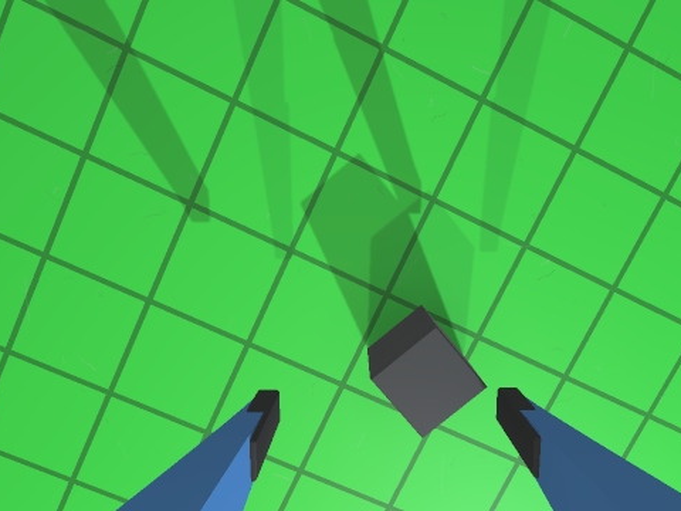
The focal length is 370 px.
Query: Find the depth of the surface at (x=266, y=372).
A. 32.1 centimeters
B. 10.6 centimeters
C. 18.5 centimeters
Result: C
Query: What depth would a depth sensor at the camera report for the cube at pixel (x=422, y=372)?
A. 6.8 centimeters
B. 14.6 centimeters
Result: B
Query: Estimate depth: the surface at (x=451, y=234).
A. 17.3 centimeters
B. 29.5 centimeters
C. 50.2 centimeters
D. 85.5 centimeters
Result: A
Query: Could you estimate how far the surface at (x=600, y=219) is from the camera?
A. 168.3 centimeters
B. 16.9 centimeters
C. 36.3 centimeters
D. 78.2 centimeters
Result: B
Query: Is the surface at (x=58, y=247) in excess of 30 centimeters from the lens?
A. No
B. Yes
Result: A
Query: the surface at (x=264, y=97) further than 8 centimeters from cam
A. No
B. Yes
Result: B
